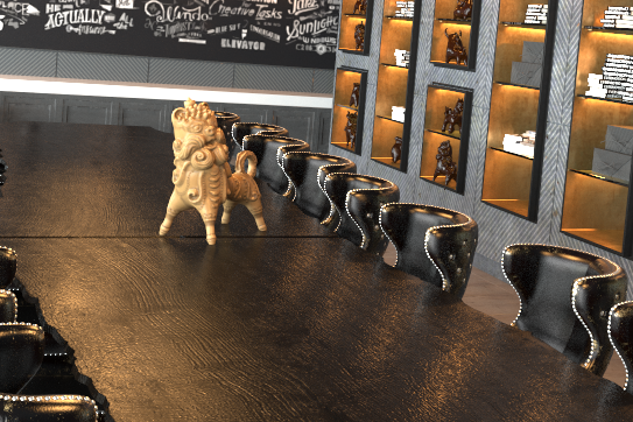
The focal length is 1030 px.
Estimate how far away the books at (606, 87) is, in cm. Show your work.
Endpoints: (589, 88), (624, 88)
Real size ~ 22.4 cm
Size in pixels = 624 - 589 = 35 px
Depth = focal length * real size / size in pixels = 1030 * 22.4 / 35 = 659.2 cm
